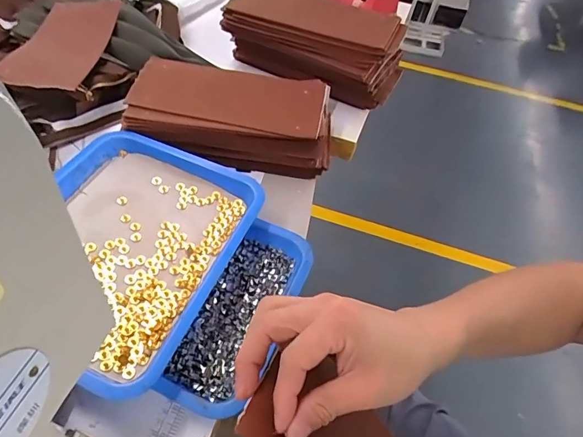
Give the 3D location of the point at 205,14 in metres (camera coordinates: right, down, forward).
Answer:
(-0.162, -0.379, 0.799)

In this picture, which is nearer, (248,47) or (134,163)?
(134,163)

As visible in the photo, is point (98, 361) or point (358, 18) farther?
point (358, 18)

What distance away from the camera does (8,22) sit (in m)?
0.658

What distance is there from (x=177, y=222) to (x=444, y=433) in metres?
0.429

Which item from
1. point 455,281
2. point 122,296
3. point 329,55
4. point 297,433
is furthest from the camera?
point 455,281

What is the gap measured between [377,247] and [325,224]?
18.7cm

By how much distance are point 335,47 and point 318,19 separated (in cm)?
12.2

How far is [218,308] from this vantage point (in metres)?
0.434

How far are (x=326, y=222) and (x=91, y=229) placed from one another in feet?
3.476

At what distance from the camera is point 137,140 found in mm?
505

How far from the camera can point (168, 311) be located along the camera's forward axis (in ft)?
1.294

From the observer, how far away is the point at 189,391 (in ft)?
1.201

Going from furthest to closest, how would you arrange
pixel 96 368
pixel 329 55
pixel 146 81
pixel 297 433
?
pixel 329 55 → pixel 146 81 → pixel 96 368 → pixel 297 433

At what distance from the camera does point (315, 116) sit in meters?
0.600

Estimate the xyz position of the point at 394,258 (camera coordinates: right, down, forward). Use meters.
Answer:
(0.340, 0.136, 1.443)

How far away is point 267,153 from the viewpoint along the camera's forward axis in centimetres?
54.7

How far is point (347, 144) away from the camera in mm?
634

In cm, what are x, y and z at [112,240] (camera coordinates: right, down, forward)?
(-19.0, 2.3, 43.3)

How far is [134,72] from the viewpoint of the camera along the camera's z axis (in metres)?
0.615

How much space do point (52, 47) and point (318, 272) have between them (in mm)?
1082

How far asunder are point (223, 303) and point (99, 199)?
0.187 m

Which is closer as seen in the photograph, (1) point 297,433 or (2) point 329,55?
(1) point 297,433
